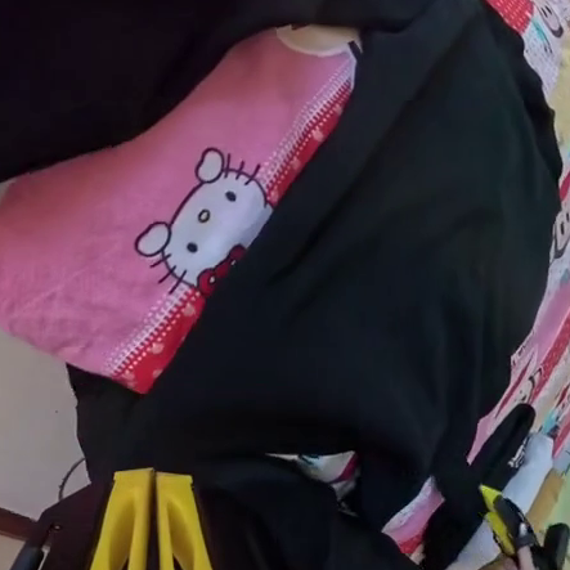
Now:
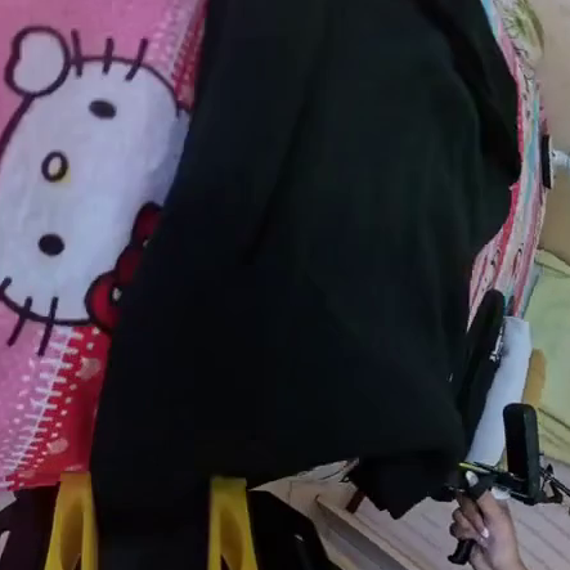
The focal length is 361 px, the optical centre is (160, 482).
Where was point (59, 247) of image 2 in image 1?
[195, 250]
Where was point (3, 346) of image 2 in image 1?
[156, 282]
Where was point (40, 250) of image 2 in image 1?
[187, 248]
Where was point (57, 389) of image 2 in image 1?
[170, 313]
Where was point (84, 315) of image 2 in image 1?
[195, 283]
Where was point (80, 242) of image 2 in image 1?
[204, 251]
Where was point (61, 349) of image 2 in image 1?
[179, 294]
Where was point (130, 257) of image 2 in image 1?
[223, 265]
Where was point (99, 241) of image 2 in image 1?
[212, 253]
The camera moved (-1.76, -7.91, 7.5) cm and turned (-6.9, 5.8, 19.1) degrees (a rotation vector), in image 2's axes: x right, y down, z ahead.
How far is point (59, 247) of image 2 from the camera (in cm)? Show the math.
In image 1: (195, 250)
Lens distortion: too large to triangulate
Depth by eye ≈ 6.8 cm
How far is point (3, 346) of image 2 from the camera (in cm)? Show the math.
In image 1: (156, 282)
Lens distortion: too large to triangulate
Depth by eye ≈ 7.5 cm
